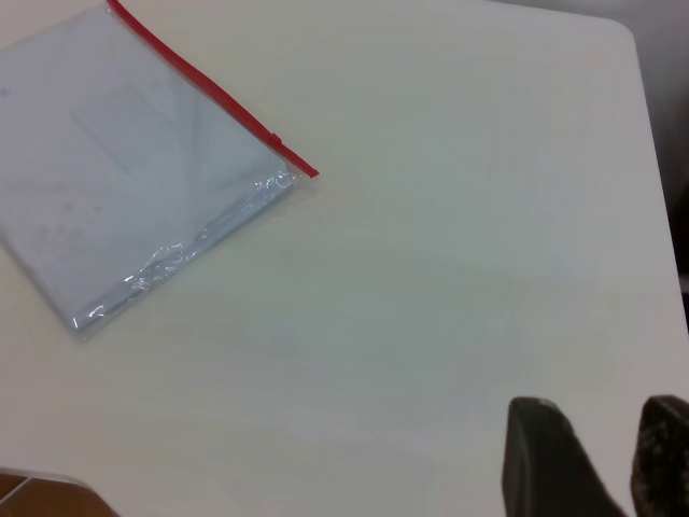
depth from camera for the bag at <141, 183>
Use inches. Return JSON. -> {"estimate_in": 21.9}
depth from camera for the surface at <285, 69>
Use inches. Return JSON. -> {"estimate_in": 24.9}
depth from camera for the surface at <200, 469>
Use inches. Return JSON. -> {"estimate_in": 17.5}
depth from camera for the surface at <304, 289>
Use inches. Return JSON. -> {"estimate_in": 20.3}
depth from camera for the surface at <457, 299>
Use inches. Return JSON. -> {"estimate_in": 20.4}
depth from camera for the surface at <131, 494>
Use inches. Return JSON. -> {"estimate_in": 17.0}
